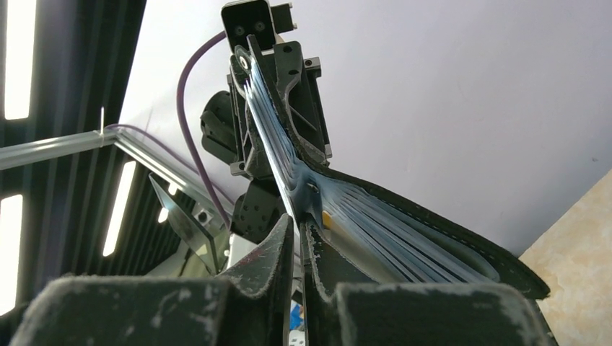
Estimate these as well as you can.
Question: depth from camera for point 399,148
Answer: About 0.608 meters

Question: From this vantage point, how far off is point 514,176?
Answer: About 0.554 meters

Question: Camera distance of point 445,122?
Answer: About 0.565 meters

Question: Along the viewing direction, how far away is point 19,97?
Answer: About 1.644 meters

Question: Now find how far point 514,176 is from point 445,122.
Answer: About 0.154 meters

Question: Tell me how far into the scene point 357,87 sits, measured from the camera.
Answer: About 0.599 meters

